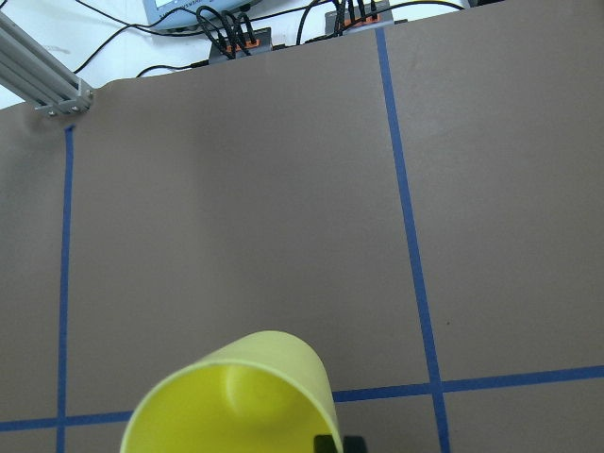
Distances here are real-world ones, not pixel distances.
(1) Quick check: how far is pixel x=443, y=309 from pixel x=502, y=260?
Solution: They're about 7.5 cm apart.
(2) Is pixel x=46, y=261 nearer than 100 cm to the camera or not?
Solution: Yes
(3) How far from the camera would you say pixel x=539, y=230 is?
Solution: 42.9 cm, roughly.
